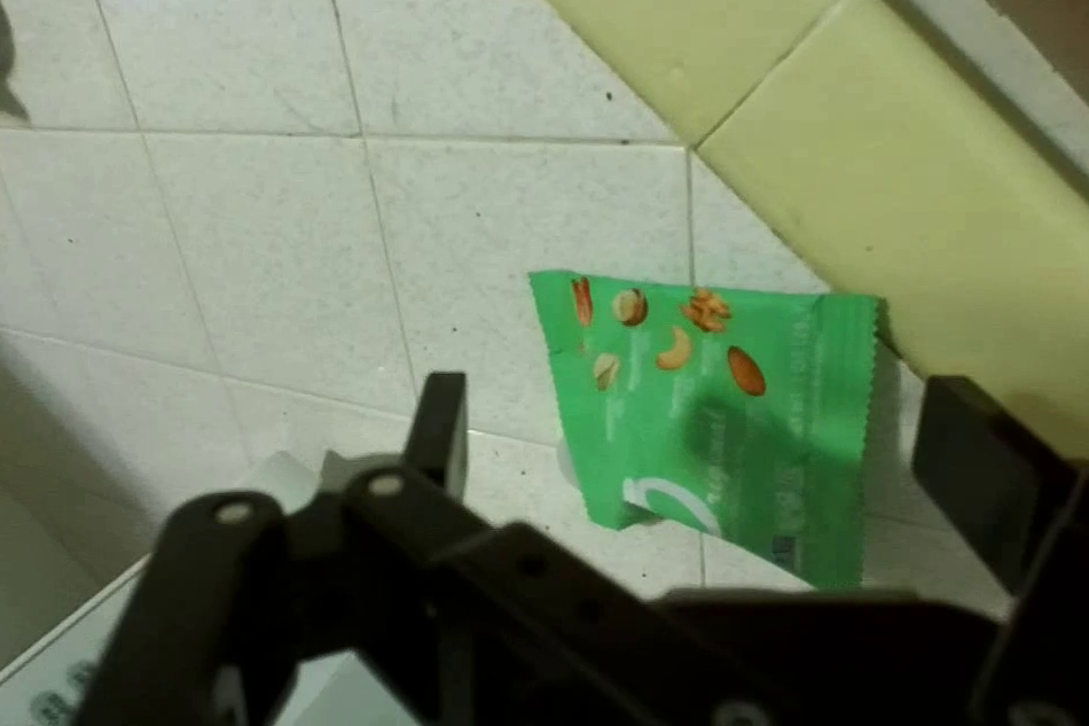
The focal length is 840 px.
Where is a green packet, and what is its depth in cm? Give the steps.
Location: (714, 416)
Endpoints: (687, 527), (706, 288)
Apparent size = sqrt((706 - 687)**2 + (527 - 288)**2) = 240 px
Actual size ~ 6.9 cm
Depth = focal length * actual size / apparent size = 840 * 6.9 / 240 = 24.1 cm
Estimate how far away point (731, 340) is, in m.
0.222
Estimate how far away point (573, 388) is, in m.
0.263
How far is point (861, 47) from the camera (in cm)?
18.6
